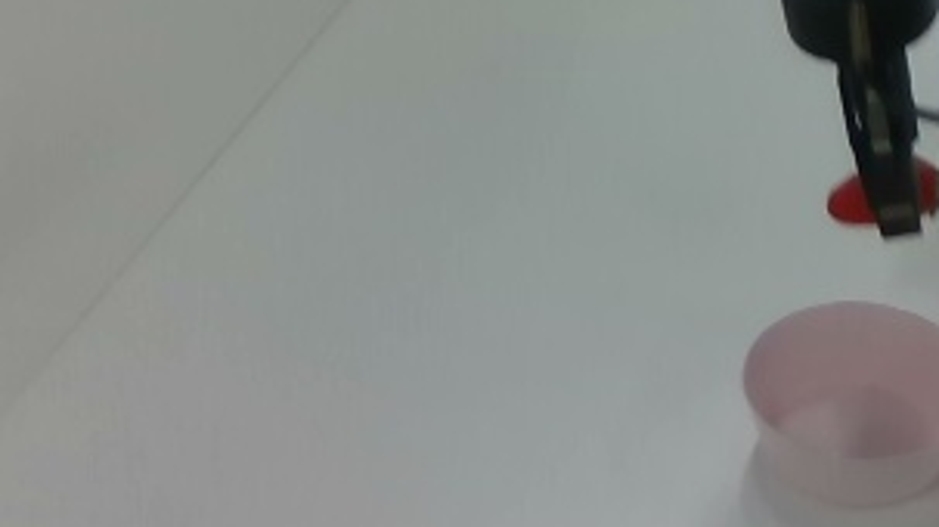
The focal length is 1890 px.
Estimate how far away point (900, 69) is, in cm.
91.5
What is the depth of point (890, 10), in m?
0.870
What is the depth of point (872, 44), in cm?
88.0
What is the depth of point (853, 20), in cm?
87.1
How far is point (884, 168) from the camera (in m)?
0.896
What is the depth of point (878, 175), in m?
0.904
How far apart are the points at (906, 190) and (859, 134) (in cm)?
4.0
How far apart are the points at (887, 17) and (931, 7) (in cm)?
2.9
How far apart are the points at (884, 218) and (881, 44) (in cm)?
11.6
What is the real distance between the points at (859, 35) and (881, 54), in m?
0.016
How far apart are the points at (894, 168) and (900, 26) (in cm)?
7.1
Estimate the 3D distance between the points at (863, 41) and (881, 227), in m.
0.134
